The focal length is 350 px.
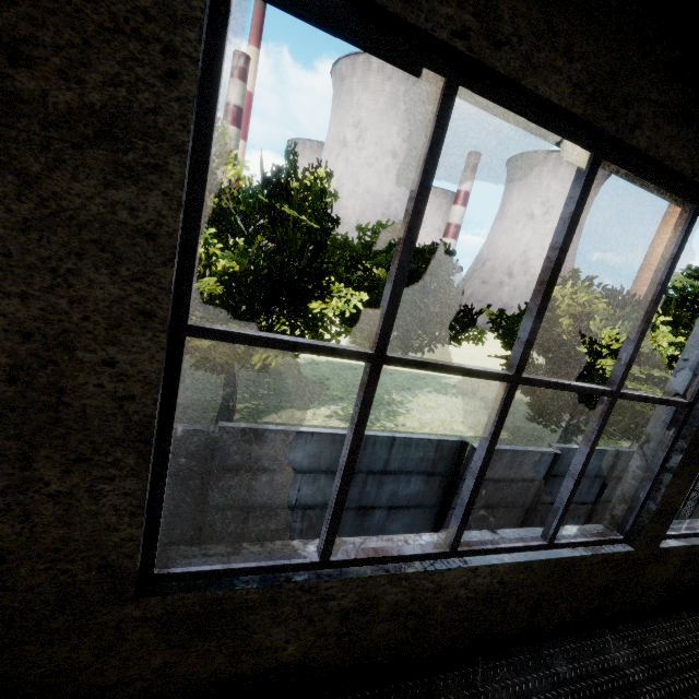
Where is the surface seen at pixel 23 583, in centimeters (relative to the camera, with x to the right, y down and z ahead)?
(-137, 99, 147)

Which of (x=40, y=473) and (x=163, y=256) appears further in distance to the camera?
(x=40, y=473)

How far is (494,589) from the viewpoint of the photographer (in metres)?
2.53

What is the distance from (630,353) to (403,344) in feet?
53.1

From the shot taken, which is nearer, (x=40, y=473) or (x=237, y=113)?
(x=40, y=473)

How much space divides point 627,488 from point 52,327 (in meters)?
4.20

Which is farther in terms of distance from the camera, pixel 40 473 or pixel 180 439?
pixel 180 439

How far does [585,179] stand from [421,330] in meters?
16.7

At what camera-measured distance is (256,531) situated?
742 centimetres

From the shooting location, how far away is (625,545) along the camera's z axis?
9.93ft

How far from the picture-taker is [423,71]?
1.48 meters

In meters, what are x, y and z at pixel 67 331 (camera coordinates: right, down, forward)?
(-1.02, -0.06, 1.26)

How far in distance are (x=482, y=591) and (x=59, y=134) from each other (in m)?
3.34

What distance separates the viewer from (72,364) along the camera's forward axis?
4.24 feet

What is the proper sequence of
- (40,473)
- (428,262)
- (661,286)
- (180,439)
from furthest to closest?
(428,262) > (180,439) > (661,286) > (40,473)

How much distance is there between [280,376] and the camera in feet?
68.0

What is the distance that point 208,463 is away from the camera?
6.45 m

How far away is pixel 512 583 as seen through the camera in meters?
2.58

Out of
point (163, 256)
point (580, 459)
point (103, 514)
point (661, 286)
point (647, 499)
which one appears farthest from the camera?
point (647, 499)

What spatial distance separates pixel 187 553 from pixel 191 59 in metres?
2.27

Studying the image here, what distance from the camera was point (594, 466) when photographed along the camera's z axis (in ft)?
34.3

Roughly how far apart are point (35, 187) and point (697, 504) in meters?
18.5

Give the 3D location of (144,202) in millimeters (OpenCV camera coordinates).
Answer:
(-712, -511, 1216)
